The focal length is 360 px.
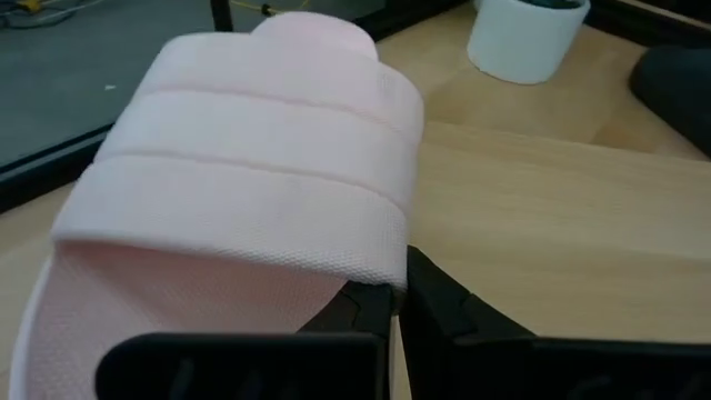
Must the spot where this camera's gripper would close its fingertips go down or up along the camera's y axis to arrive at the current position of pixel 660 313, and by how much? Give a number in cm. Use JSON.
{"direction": "down", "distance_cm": 3.3}

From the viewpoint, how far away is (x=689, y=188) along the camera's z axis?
22.2 centimetres

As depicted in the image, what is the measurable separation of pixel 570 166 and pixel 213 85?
0.22m

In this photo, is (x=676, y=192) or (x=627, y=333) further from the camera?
(x=676, y=192)

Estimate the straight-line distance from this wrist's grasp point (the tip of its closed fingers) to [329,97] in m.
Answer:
0.06

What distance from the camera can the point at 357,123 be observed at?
0.354 feet

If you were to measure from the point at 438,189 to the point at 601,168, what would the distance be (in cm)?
11.3

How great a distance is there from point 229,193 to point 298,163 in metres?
0.02

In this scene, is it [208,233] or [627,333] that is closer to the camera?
[208,233]

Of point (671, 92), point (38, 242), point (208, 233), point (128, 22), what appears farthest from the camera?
point (128, 22)

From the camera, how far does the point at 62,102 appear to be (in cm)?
164.5

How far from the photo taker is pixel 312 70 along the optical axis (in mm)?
112

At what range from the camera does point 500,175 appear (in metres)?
0.22

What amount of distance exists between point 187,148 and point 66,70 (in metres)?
2.33

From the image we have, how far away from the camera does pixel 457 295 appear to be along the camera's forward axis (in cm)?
7.4

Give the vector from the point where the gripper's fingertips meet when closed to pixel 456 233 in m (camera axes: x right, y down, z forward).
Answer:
(0.043, -0.003, 0.087)

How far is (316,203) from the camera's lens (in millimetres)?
93

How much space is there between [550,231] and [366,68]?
147 millimetres

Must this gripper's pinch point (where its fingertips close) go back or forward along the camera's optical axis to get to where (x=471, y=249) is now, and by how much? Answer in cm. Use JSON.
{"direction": "forward", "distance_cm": 8.3}

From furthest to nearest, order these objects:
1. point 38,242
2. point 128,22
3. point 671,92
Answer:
point 128,22
point 671,92
point 38,242

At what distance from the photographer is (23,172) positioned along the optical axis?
0.23m

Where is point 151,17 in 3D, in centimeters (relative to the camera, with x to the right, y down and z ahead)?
(-133.3, -120.1, 229.1)

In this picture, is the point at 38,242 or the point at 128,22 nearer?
the point at 38,242

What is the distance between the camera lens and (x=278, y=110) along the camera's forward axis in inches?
4.17

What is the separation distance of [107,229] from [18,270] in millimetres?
177

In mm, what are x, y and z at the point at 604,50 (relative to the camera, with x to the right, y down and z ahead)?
(316, -197, 457)

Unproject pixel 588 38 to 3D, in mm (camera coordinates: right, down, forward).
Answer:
(307, -222, 477)
